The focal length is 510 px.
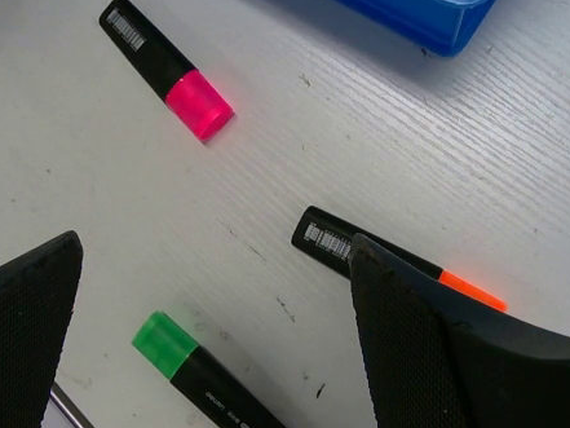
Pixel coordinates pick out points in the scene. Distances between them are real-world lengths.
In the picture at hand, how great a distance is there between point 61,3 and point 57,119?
0.254 feet

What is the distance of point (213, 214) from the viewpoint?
0.955 feet

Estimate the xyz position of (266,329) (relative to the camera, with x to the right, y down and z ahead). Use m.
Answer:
(-0.011, 0.064, 0.285)

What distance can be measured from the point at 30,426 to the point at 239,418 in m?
0.178

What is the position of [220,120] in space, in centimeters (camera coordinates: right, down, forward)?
(-3.6, -5.2, 28.0)

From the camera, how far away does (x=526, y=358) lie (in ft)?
0.219

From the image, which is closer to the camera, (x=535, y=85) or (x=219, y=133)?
(x=535, y=85)

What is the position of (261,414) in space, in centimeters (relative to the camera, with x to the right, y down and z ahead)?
(-1.3, 10.7, 27.6)

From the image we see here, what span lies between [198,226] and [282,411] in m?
0.113

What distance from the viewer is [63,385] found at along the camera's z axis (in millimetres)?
318

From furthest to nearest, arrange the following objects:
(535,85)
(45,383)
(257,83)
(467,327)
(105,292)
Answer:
(105,292), (257,83), (535,85), (45,383), (467,327)

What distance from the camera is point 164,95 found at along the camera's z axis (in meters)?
0.284

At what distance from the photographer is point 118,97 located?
0.305 meters

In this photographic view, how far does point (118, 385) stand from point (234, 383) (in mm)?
81

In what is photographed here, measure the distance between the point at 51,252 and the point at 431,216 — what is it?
193mm

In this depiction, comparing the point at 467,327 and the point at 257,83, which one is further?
the point at 257,83

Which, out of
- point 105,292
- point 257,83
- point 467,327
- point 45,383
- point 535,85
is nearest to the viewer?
point 467,327

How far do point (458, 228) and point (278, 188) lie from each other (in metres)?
0.094

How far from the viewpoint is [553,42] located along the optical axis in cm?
24.8

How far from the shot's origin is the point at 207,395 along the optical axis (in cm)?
27.7

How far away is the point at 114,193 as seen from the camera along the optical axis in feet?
1.007

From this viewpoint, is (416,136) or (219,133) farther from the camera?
(219,133)

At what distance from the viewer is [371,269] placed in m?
0.131
